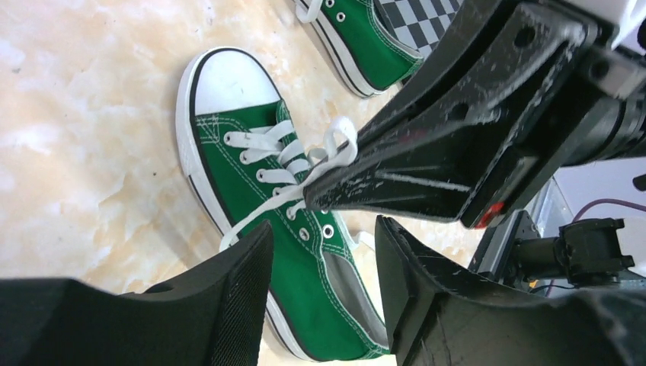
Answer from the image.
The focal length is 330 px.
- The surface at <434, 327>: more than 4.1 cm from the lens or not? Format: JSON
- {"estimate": true}
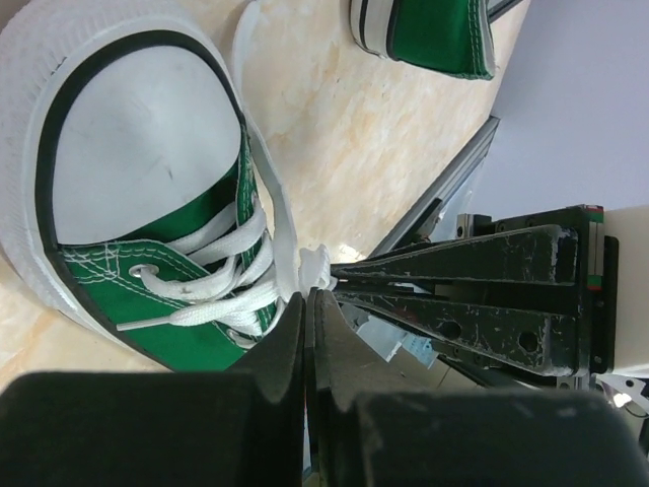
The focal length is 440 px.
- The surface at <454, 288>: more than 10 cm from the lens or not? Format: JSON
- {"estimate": true}
